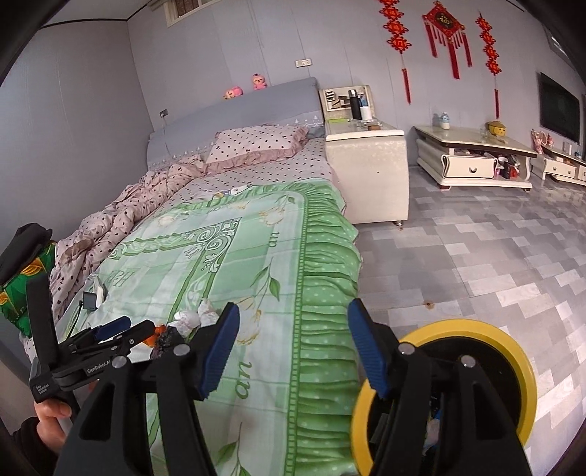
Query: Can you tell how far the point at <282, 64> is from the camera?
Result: 166cm
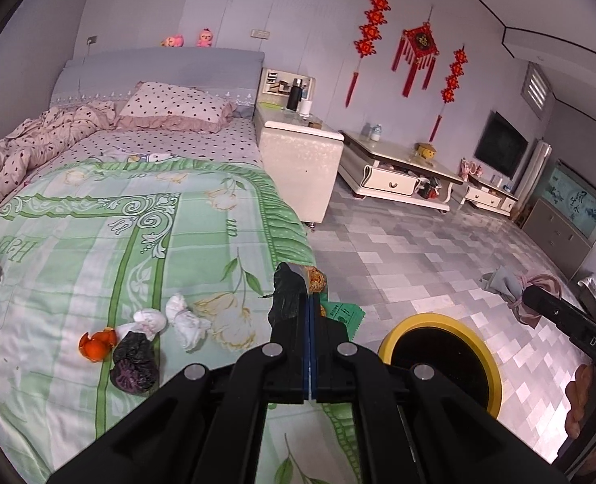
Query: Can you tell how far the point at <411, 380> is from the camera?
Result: 6cm
